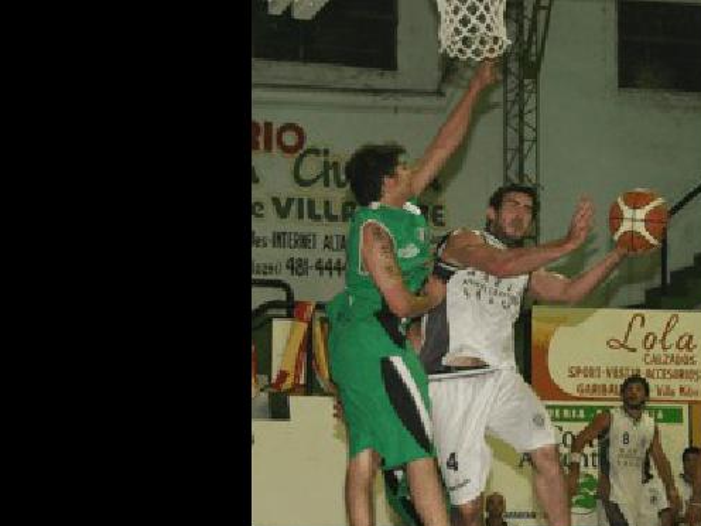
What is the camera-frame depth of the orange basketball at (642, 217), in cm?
642.2
